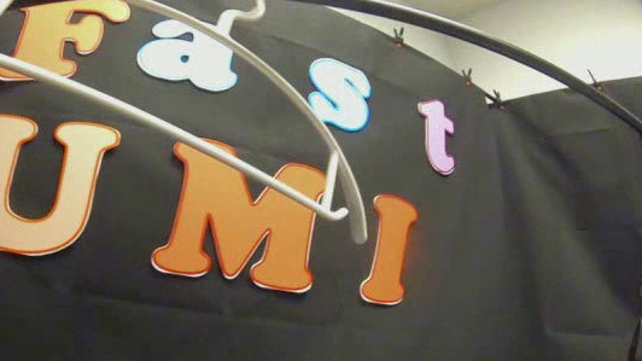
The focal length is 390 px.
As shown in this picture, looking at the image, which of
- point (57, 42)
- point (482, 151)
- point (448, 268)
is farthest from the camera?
point (482, 151)

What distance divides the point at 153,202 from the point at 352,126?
522mm

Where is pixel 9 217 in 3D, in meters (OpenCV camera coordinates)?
(-0.556, 0.052, 0.530)

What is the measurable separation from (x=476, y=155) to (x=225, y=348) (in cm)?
102.0

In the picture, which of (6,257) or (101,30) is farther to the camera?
(101,30)

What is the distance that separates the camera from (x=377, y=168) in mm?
960

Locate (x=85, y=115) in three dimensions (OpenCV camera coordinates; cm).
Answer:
(-43.1, -16.5, 63.7)

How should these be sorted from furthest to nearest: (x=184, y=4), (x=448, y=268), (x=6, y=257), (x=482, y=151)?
(x=482, y=151) → (x=448, y=268) → (x=184, y=4) → (x=6, y=257)

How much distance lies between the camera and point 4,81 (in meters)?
0.572

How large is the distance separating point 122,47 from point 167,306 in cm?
64.5

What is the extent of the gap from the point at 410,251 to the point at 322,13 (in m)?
0.804

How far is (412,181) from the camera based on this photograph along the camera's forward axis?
101.5cm

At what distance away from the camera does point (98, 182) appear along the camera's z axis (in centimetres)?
62.4

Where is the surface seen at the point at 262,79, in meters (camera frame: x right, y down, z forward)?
(-0.117, -0.268, 0.869)

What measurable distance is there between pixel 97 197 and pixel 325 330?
56.8 cm

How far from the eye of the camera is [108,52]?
0.719 m

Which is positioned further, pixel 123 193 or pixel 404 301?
pixel 404 301

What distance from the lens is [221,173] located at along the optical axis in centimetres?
73.6

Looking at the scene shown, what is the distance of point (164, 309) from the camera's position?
0.641m

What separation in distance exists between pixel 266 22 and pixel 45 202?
754 millimetres

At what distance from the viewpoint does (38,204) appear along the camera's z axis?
0.566m

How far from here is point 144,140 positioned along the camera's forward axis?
0.679m

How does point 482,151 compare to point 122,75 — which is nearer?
point 122,75
